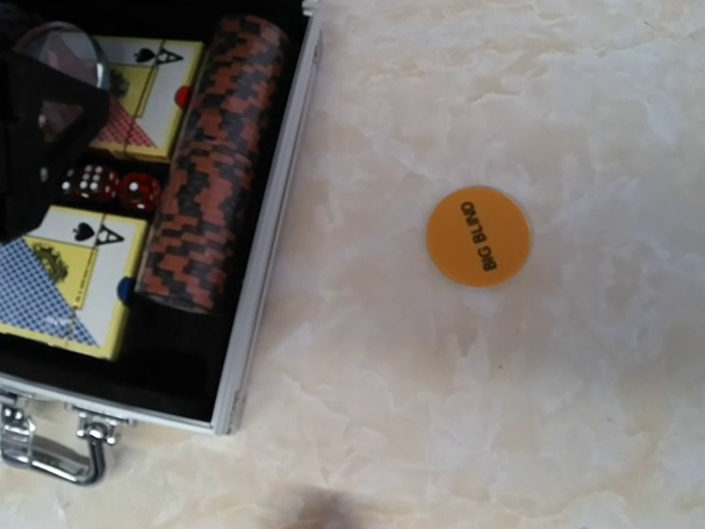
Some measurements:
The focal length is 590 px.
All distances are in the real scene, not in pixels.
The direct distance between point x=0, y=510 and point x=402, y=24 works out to 328 millimeters.
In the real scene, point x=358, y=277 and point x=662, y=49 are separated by 217 millimeters, point to point.
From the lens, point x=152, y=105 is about 275 millimeters away.
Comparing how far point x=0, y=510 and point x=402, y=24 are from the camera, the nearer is point x=0, y=510.
